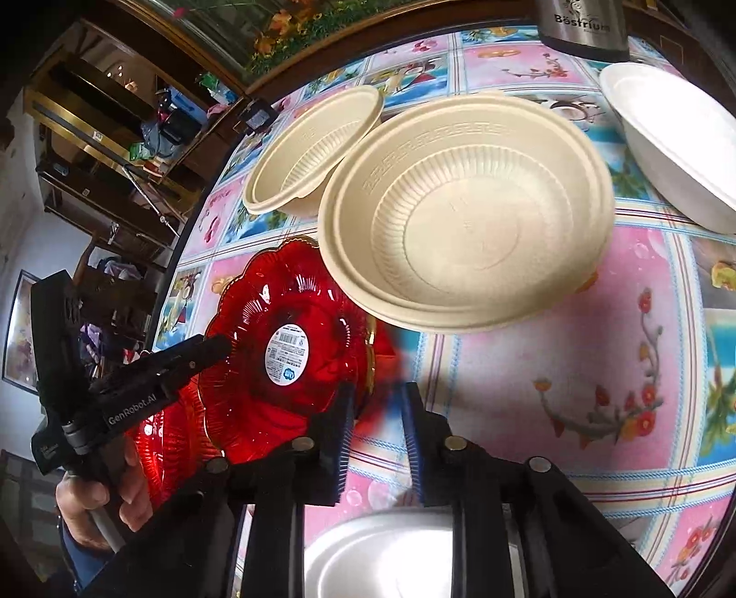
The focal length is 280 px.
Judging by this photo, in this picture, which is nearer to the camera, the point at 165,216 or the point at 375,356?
the point at 375,356

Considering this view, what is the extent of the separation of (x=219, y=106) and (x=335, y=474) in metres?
1.653

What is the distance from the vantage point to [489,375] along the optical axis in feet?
0.413

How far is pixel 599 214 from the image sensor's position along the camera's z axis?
3.03 inches

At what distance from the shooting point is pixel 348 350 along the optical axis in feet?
0.548

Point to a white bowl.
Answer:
(675,137)

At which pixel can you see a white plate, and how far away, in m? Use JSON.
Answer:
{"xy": [391, 557], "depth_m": 0.113}

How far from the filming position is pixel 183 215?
6.157 ft

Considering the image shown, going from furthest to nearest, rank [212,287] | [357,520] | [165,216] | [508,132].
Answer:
[165,216]
[212,287]
[508,132]
[357,520]

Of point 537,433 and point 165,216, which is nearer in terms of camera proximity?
point 537,433

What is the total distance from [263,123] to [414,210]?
421 millimetres

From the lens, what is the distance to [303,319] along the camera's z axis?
190mm

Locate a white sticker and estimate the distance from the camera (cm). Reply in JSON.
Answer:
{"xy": [285, 339], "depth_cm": 19.4}

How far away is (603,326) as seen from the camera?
103 mm

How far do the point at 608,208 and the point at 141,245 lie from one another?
385.9 cm

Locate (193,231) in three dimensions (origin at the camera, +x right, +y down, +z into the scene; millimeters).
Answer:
(-310, -145, 394)

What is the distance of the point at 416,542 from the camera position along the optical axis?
11.0cm

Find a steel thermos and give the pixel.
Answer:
(583, 23)

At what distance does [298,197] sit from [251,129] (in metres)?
0.413

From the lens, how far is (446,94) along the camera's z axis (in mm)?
207

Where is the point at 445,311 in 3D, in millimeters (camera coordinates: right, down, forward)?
(25, -2, 99)
